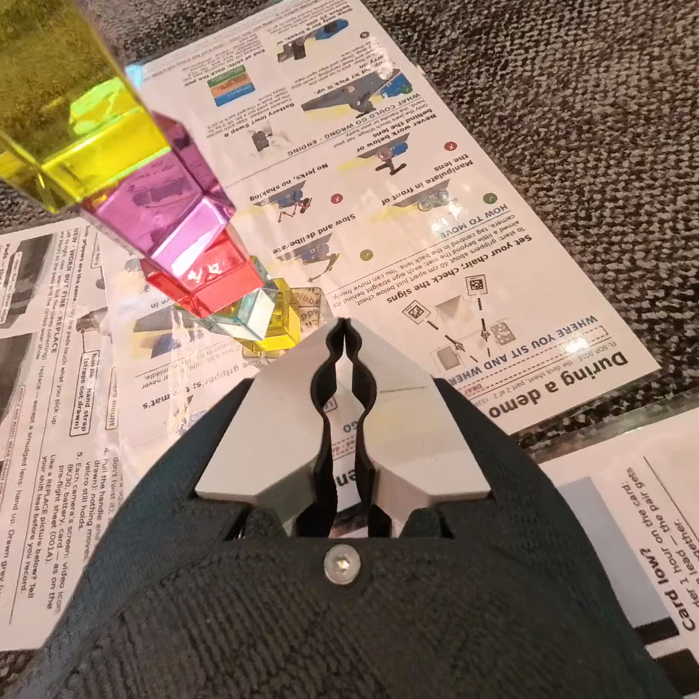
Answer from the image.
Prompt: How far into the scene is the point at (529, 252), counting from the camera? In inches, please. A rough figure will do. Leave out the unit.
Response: 7

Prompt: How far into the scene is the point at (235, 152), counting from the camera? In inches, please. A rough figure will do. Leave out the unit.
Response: 10

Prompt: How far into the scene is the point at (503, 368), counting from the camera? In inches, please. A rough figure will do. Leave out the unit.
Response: 7

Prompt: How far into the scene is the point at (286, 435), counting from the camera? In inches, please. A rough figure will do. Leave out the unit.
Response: 3

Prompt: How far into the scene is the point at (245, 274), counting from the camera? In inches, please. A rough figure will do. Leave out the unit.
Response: 4

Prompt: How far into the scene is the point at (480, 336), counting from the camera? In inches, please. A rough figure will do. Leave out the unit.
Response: 7

